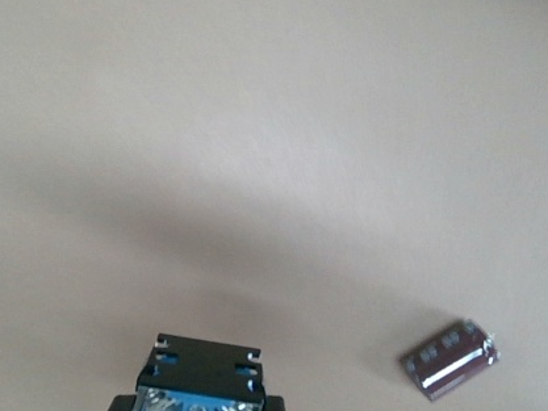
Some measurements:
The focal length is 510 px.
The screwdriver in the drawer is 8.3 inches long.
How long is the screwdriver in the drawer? The screwdriver in the drawer is 8.3 inches long.
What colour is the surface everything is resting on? The surface is a pale greyish beige.
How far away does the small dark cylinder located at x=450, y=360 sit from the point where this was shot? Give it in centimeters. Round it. 32 cm
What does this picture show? A small shiny cylinder lies on a plain pale surface, with part of a black and blue device visible at the bottom edge.
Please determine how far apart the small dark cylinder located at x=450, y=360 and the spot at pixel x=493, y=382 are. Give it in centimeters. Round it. 5 cm
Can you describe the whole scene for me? The view is mostly an empty, plain surface with a soft shadow stretching across it. Near the lower right is a small, dark, glossy cylinder with pale markings on its side. At the bottom edge, part of a black piece with slots and a blue area pokes into view.
